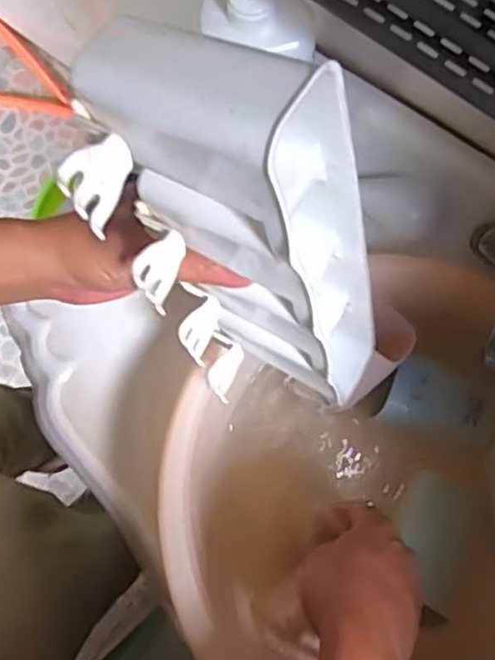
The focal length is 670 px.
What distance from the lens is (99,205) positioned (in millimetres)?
288

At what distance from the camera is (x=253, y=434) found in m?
0.606

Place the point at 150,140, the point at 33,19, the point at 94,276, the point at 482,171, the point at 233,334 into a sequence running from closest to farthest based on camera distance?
the point at 150,140
the point at 94,276
the point at 233,334
the point at 482,171
the point at 33,19

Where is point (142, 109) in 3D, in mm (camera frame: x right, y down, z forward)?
(-42, -88, 260)

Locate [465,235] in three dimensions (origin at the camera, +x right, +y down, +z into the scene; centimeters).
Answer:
(19.9, -8.7, 58.8)

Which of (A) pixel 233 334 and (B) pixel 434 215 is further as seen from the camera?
(B) pixel 434 215

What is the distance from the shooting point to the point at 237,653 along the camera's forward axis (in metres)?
0.518

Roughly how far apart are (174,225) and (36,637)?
38.1 centimetres

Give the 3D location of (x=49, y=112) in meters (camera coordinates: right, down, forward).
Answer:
(-0.430, -0.480, 1.461)

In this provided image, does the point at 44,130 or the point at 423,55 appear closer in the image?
the point at 423,55

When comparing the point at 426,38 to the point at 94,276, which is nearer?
the point at 426,38

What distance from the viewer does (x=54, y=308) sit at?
0.612 meters

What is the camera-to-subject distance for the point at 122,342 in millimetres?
609

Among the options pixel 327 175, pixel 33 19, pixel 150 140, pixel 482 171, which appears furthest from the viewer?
pixel 33 19

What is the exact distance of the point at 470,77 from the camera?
0.318 meters

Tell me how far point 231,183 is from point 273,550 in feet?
1.220

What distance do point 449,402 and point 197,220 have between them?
1.132 feet

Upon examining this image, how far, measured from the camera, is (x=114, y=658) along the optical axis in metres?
0.793

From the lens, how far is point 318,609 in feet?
1.395

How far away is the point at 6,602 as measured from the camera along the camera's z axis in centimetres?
55.6

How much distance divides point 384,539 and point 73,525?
440mm

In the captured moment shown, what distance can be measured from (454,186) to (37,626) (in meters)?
0.494

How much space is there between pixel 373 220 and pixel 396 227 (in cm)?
2.2
